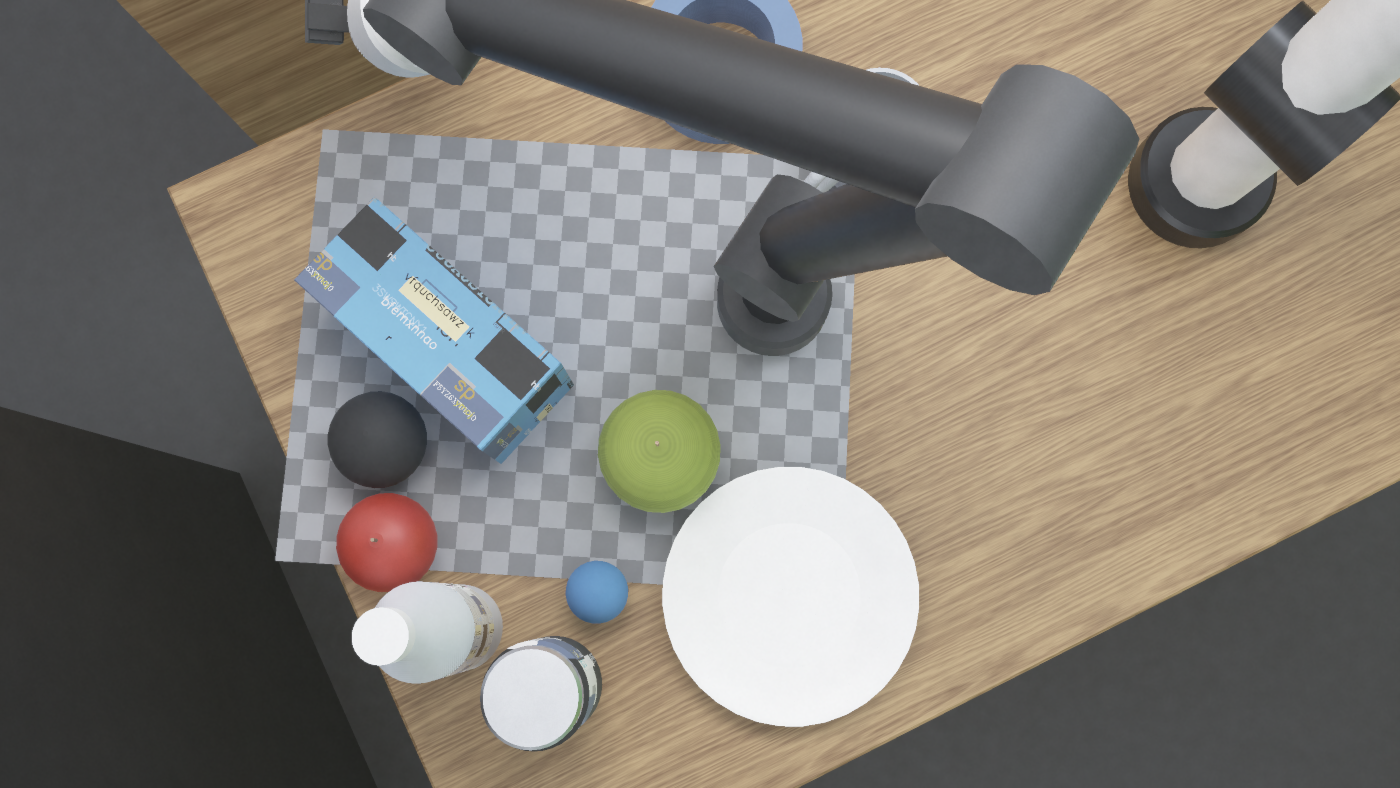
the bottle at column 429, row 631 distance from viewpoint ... 743 mm
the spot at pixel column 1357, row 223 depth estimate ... 966 mm
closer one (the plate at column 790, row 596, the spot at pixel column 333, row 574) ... the plate at column 790, row 596
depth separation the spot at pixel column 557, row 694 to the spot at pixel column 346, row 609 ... 1071 mm
